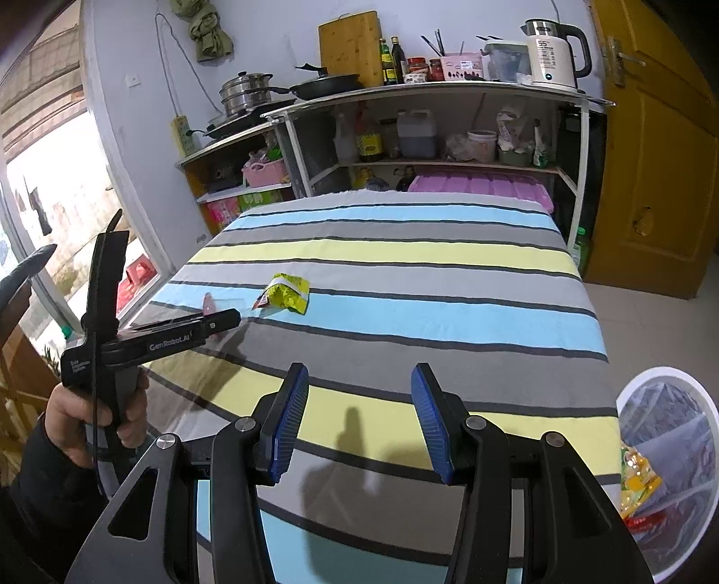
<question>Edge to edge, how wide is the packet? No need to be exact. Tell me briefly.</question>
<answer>It's about 2 inches across.</answer>
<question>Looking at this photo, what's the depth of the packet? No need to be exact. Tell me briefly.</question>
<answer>About 10 inches.</answer>
